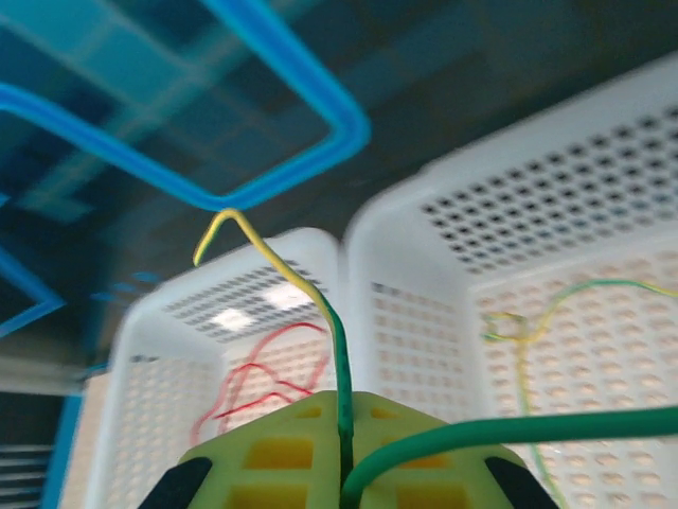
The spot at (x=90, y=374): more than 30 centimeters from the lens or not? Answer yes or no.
yes
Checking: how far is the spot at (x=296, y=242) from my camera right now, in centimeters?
29.1 centimeters
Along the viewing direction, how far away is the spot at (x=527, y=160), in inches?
8.5 inches
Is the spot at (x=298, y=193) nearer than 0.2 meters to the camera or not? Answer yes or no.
no
